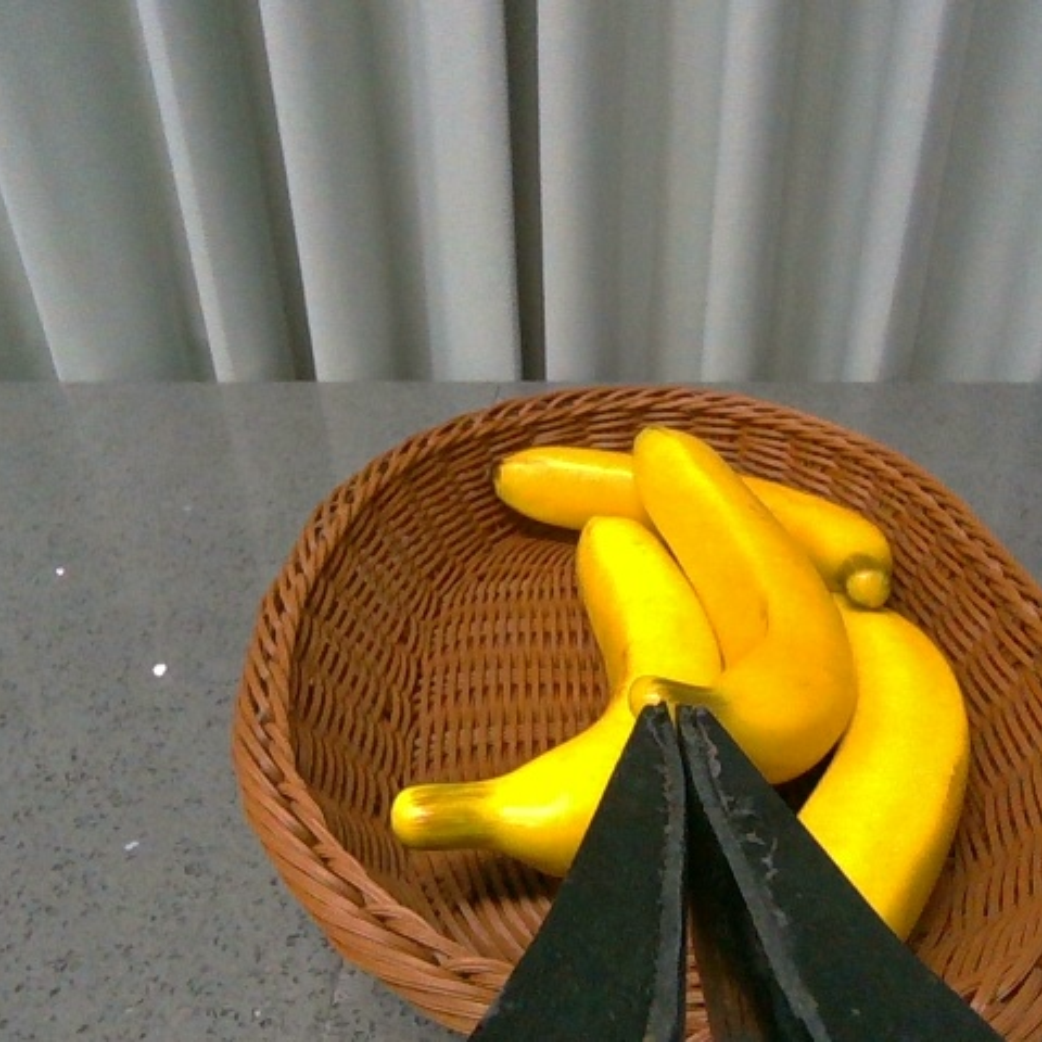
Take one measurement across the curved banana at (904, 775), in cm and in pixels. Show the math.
Actual span ≈ 3.8 cm
Endpoints: (832, 761), (964, 787)
Apparent span = √((964 − 832)² + (787 − 761)²) = 135 px
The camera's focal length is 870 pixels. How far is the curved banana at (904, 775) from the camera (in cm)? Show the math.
Distance from the camera = focal length × actual span ÷ apparent span = 870 × 3.8 ÷ 135 = 24.5 cm
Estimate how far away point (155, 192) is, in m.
0.62
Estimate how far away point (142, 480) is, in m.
0.51
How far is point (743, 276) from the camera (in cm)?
62.2
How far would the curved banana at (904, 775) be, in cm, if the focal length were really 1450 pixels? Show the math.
Distance from the camera = focal length × actual span ÷ apparent span = 1450 × 3.8 ÷ 135 = 40.8 cm
